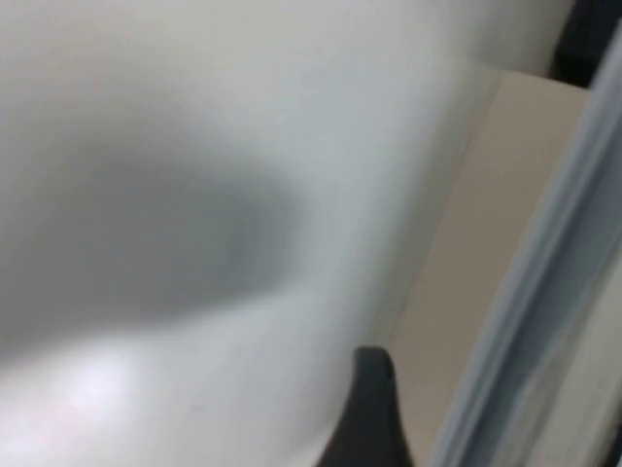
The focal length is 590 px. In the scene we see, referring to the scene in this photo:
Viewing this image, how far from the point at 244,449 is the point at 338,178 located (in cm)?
7.4

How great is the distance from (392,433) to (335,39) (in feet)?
0.245

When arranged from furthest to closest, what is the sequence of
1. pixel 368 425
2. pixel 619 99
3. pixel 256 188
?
pixel 619 99, pixel 256 188, pixel 368 425

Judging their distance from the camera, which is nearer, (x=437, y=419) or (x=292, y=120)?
(x=292, y=120)

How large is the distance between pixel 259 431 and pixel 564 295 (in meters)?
0.101

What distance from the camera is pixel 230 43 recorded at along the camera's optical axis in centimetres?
9.2

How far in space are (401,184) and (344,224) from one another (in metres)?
0.033

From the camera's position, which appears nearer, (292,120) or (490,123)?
(292,120)

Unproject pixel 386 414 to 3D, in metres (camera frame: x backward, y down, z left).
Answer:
(-0.085, 0.025, -0.011)

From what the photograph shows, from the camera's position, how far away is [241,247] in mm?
115

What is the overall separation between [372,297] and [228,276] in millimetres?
86

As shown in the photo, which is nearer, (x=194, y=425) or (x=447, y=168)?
(x=194, y=425)

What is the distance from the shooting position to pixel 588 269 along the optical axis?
0.587 ft

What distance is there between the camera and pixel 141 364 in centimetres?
10.3

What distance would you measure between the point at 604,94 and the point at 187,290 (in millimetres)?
134

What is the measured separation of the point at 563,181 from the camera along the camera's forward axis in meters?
0.175

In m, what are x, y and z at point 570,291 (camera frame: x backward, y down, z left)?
(-0.182, 0.015, -0.081)

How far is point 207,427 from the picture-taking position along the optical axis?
0.131 metres

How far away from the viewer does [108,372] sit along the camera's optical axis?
9.7 centimetres

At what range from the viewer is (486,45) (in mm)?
192

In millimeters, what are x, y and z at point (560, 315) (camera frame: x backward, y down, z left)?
(-183, 23, -78)

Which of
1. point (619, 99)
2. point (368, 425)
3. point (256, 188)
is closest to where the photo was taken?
point (368, 425)

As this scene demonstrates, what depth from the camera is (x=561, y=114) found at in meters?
0.203
